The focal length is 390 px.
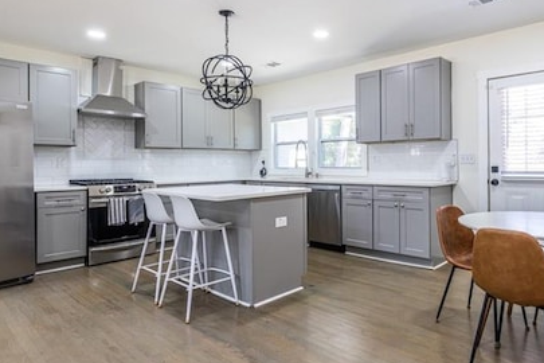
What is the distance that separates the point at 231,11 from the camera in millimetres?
3623

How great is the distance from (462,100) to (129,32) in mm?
3763

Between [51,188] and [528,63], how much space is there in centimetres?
525

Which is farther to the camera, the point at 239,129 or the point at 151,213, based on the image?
the point at 239,129

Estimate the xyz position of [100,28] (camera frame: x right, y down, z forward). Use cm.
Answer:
(-175, -159, 422)

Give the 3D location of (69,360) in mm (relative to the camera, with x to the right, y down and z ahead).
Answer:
(-1185, 1060, 2552)

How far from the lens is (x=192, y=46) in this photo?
4738 mm

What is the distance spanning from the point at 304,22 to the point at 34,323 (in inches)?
135

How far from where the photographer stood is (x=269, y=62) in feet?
17.7

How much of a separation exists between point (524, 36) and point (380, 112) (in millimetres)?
1753

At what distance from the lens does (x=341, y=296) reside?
3.41 meters

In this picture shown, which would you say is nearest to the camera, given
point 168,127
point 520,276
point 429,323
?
point 520,276

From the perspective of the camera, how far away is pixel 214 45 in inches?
184

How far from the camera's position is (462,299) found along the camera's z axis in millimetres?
3151

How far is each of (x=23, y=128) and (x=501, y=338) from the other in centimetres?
461

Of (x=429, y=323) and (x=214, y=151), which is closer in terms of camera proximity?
(x=429, y=323)

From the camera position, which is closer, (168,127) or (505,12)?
(505,12)

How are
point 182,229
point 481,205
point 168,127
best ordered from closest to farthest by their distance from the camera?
1. point 182,229
2. point 481,205
3. point 168,127

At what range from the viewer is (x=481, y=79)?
4064 millimetres

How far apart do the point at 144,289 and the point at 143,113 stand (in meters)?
2.57

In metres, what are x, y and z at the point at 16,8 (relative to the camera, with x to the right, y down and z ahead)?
(-2.26, -1.56, 3.74)

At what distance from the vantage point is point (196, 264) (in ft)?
11.3

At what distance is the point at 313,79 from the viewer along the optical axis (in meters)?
6.05
